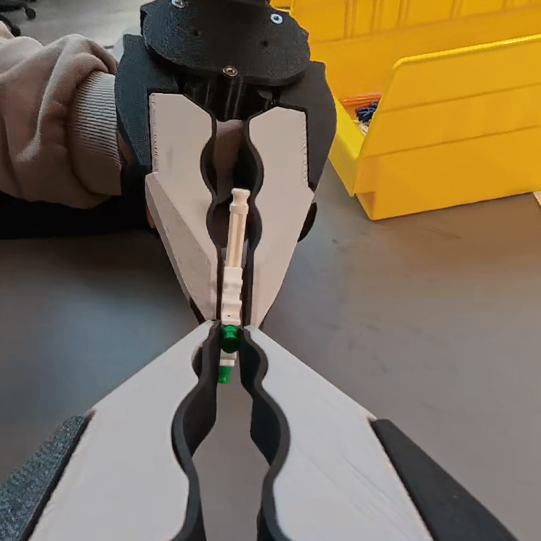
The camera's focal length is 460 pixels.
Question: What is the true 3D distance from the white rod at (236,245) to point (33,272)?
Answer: about 22.1cm

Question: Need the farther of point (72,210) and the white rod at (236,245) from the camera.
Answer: point (72,210)

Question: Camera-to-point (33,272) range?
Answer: about 31.9cm

